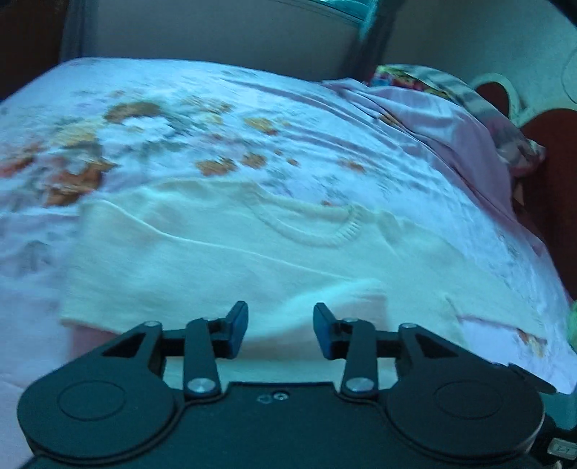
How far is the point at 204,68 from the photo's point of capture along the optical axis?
789mm

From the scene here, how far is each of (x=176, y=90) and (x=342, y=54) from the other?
1.454 meters

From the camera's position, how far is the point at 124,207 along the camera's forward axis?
0.851ft

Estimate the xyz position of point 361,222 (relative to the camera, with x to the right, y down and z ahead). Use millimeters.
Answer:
(112, -31, 366)

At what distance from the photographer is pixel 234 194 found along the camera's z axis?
31.8 cm

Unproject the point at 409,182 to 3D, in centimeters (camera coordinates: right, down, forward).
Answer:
(27.7, -13.5, 52.5)

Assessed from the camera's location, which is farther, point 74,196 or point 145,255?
point 74,196

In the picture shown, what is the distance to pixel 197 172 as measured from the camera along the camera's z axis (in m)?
0.337

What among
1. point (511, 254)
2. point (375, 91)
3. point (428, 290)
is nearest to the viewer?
point (428, 290)

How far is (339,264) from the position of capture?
0.992ft

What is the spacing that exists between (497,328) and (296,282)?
13.47 inches

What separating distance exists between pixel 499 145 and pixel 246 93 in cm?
83.5

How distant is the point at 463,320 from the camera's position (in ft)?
0.979

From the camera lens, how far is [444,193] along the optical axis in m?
0.559

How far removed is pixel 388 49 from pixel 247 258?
1.921 m

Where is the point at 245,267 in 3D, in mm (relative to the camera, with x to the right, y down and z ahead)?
(-35, 22, 254)

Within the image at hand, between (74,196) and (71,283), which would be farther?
(74,196)

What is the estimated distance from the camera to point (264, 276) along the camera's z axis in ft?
0.837

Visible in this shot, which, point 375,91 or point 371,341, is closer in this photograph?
point 371,341

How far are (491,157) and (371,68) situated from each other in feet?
3.964

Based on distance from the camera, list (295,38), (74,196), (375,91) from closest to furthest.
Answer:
(74,196), (375,91), (295,38)

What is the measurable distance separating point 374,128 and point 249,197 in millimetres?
597

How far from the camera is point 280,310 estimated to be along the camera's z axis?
235 millimetres
